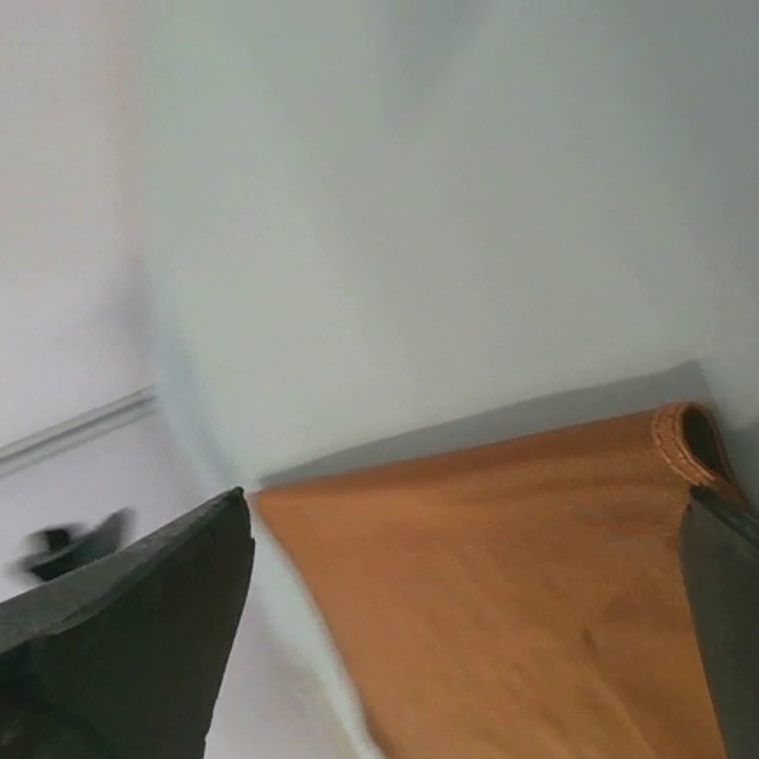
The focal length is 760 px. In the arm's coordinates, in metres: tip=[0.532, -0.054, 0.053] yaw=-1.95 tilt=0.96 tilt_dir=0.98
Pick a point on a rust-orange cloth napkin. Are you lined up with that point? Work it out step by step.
Rust-orange cloth napkin: at (485, 557)
Going straight down, the gripper lands at: (603, 432)
Gap right in the picture ≈ -0.045 m
Gap up in the picture ≈ -0.092 m
Picture right, in the arm's axes = (cos(yaw), sin(yaw)) = (cos(-1.95), sin(-1.95)) = (-0.370, -0.929)
Picture up, in the arm's axes = (-sin(yaw), cos(yaw)) = (0.929, -0.370)
Move = gap right × picture right + gap up × picture up = -0.045 × (-0.370, -0.929) + (-0.092) × (0.929, -0.370) = (-0.069, 0.076) m
New position = tip + move = (0.532, -0.054) + (-0.069, 0.076) = (0.463, 0.022) m
Length of the move = √((-0.069)² + 0.076²) = 0.103 m
Lined up (within 0.02 m)? 0.103 ≥ 0.02, so no
